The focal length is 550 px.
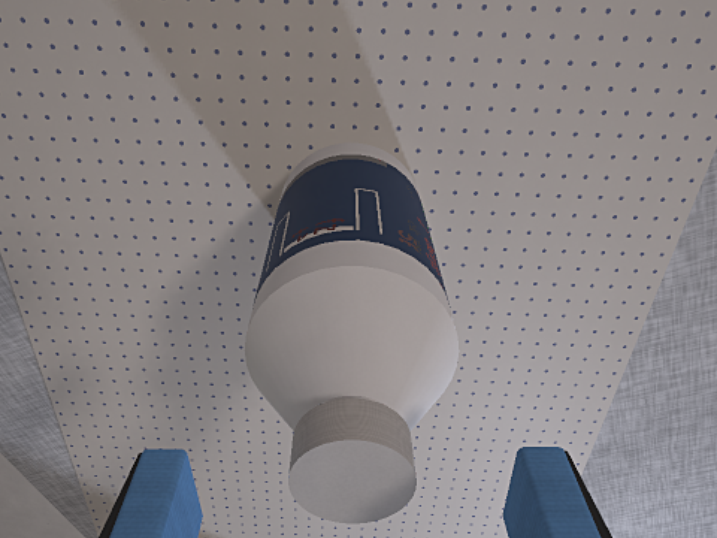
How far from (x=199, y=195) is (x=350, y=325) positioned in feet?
0.453

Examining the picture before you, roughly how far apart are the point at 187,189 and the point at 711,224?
0.242 metres

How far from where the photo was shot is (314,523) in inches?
14.83

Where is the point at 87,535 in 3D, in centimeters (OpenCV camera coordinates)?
(-19.7, 19.3, 38.5)

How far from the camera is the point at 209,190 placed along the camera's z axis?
0.251 metres

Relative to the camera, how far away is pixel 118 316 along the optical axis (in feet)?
0.935

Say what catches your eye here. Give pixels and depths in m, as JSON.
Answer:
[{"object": "bottle", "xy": [351, 331], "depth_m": 0.142}]

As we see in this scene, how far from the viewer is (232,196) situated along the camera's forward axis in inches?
9.94

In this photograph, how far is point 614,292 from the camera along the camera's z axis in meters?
0.283

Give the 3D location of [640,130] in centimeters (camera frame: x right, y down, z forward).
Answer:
(11.8, -5.8, 24.2)

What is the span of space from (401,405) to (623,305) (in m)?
0.192

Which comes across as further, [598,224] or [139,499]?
[598,224]

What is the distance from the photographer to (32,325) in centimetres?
28.7

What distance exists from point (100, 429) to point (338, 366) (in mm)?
254

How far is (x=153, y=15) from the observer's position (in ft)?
0.703

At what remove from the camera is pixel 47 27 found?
215mm
